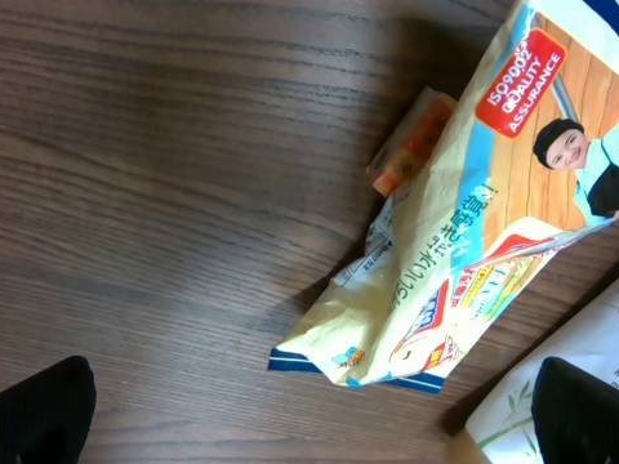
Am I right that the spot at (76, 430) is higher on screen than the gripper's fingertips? no
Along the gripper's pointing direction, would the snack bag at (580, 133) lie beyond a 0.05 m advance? yes
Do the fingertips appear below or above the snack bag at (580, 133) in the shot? below
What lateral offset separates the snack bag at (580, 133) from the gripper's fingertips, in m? right by 0.093 m
